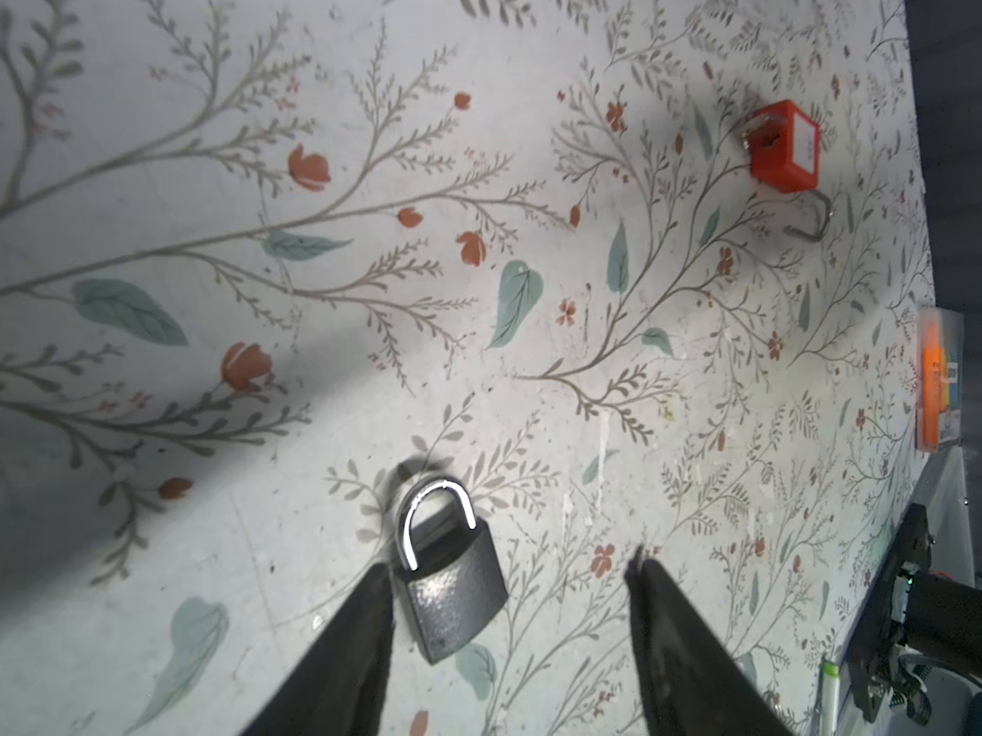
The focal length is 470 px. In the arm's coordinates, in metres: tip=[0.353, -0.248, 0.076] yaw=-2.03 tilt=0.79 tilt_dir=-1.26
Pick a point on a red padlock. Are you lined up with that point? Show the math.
Red padlock: pixel (782, 151)
Spot straight below the gripper: (397, 513)
Gap right in the image ≈ 0.223 m
Gap up in the image ≈ 0.151 m
Image right, in the arm's axes = (cos(yaw), sin(yaw)) = (cos(-2.03), sin(-2.03)) = (-0.443, -0.896)
Image up, in the arm's axes = (-sin(yaw), cos(yaw)) = (0.896, -0.443)
Move = gap right * image right + gap up * image up = 0.223 * (-0.443, -0.896) + 0.151 * (0.896, -0.443) = (0.037, -0.267) m
New position = tip + move = (0.353, -0.248) + (0.037, -0.267) = (0.390, -0.515) m
Distance to move = sqrt(0.037^2 + (-0.267)^2) = 0.270 m
Lined up (within 0.02 m)? 0.270 >= 0.02, so no
